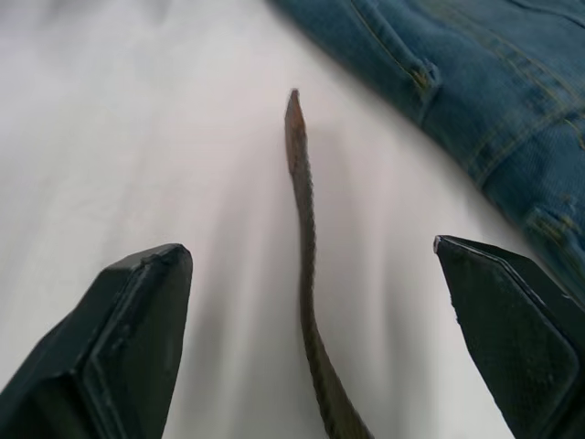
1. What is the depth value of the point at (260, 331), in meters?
approx. 0.14 m
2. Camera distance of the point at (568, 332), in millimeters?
approx. 56 mm
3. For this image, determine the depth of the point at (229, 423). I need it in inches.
approx. 5 in
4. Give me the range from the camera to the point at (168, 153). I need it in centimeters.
approx. 18 cm
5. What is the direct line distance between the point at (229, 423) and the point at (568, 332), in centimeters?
approx. 11 cm
